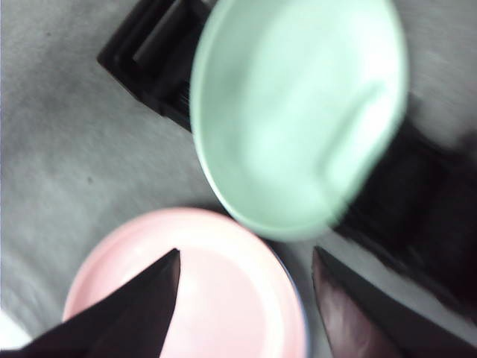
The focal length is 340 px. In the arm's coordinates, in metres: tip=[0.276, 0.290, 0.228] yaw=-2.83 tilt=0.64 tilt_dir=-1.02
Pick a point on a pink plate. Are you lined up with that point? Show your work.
Pink plate: at (239, 309)
Spot straight below the gripper: (276, 261)
Offset right in the image ~ -0.035 m
Offset up in the image ~ -0.043 m
Image right, in the arm's axes = (cos(yaw), sin(yaw)) = (cos(-2.83), sin(-2.83)) = (-0.952, -0.307)
Image up, in the arm's axes = (-sin(yaw), cos(yaw)) = (0.307, -0.952)
Move = offset right * image right + offset up * image up = -0.035 * (-0.952, -0.307) + (-0.043) * (0.307, -0.952) = (0.020, 0.052) m
New position = tip + move = (0.276, 0.290) + (0.020, 0.052) = (0.296, 0.342) m
Length of the move = sqrt(0.020**2 + 0.052**2) = 0.056 m
Lined up (within 0.02 m)? 0.056 >= 0.02, so no
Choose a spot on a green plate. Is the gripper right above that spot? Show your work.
Green plate: at (299, 86)
Spot straight below the gripper: (276, 261)
Offset right in the image ~ 0.023 m
Offset up in the image ~ 0.136 m
Image right, in the arm's axes = (cos(yaw), sin(yaw)) = (cos(-2.83), sin(-2.83)) = (-0.952, -0.307)
Image up, in the arm's axes = (-sin(yaw), cos(yaw)) = (0.307, -0.952)
Move = offset right * image right + offset up * image up = 0.023 * (-0.952, -0.307) + 0.136 * (0.307, -0.952) = (0.020, -0.137) m
New position = tip + move = (0.276, 0.290) + (0.020, -0.137) = (0.296, 0.153) m
Length of the move = sqrt(0.020**2 + (-0.137)**2) = 0.138 m
Lined up (within 0.02 m)? 0.138 >= 0.02, so no
